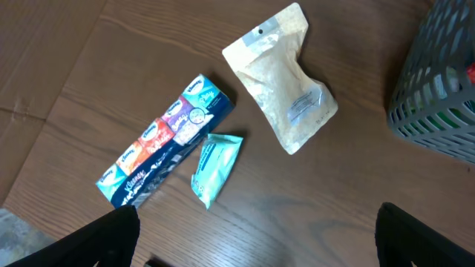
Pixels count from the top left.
which is smaller irl, the colourful tissue pack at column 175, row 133 or the teal packet
Answer in JSON. -> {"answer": "teal packet"}
Direction check: does moving the beige pouch to the teal packet mean going left or right in the image? Answer in JSON. -> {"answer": "left"}
To bring the colourful tissue pack to the beige pouch, is the motion to the right or to the left in the image? Answer in JSON. -> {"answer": "right"}
To place the beige pouch at the teal packet, would a person move it down or up in the picture? Answer in JSON. -> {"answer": "down"}
